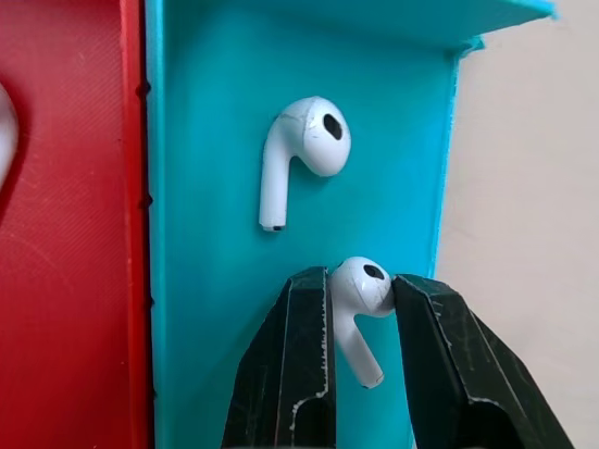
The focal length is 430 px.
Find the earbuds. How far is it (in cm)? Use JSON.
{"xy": [359, 360], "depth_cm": 10.4}
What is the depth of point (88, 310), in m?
0.092
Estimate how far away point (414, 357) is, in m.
0.081
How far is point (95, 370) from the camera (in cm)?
9.5
